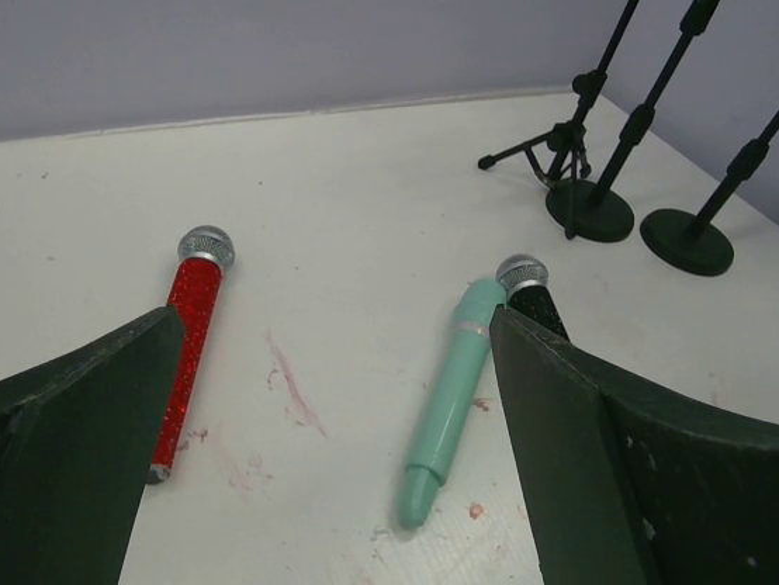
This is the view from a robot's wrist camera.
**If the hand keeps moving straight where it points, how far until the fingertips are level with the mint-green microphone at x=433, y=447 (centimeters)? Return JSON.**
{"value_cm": 6.7}

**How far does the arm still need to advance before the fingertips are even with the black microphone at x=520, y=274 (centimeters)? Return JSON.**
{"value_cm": 24.3}

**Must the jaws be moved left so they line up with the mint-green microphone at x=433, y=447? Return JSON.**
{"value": false}

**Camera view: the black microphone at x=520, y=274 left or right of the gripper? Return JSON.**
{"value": "right"}

